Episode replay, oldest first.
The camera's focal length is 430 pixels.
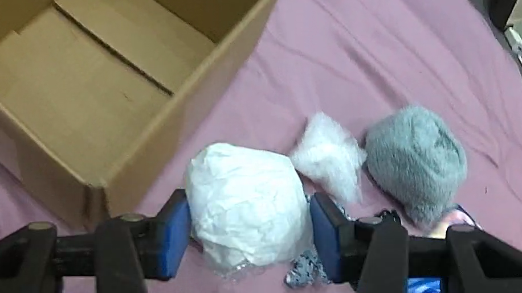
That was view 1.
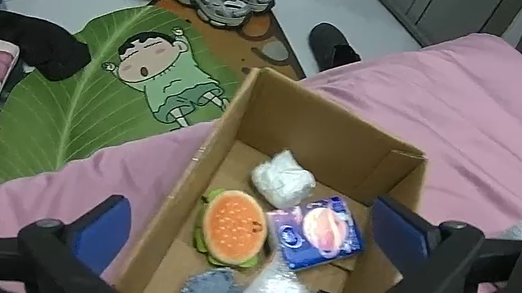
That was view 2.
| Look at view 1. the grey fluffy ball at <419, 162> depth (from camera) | 303 mm |
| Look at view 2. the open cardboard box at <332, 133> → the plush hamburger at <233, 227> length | 107 mm |
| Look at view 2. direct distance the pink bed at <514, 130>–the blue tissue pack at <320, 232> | 342 mm |
